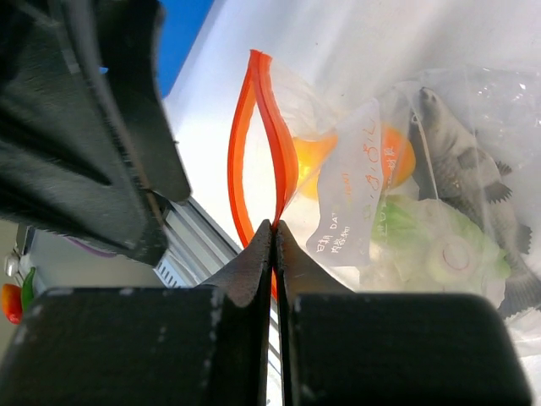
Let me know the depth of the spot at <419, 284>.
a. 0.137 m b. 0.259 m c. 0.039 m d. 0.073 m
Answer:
b
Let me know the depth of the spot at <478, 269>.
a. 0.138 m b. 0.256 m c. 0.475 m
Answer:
b
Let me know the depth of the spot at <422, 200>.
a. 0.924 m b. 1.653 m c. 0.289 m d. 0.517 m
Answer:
c
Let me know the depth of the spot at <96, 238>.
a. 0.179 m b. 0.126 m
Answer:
b
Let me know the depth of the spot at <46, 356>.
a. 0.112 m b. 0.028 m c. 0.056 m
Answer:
b
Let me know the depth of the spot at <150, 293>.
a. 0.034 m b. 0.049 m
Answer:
a
